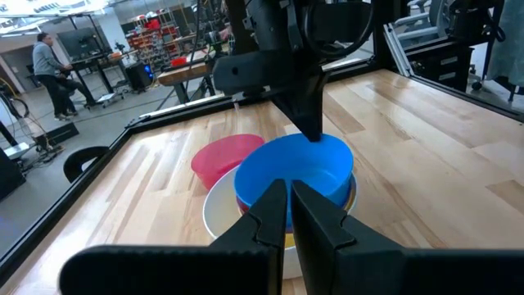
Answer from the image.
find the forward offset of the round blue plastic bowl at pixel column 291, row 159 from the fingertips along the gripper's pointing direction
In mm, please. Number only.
182
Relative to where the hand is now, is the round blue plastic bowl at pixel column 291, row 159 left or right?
right
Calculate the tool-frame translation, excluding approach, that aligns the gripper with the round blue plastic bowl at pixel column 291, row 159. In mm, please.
20 right, 57 down
